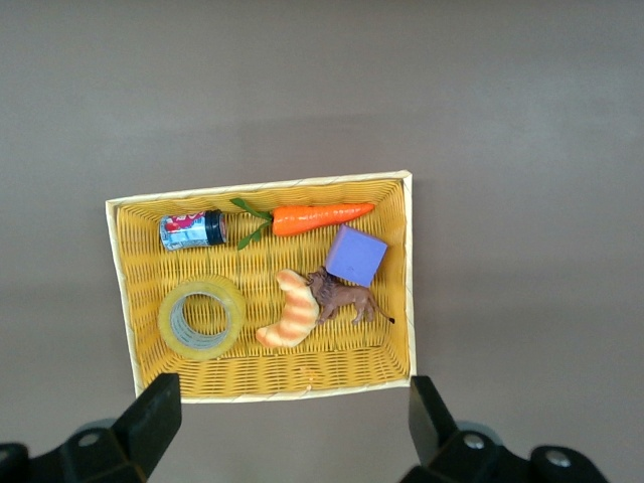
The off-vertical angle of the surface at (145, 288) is 18 degrees.
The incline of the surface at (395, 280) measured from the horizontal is 68 degrees.
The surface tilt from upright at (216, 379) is 26 degrees.
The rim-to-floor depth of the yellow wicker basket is 0.064 m.
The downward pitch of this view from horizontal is 83 degrees.
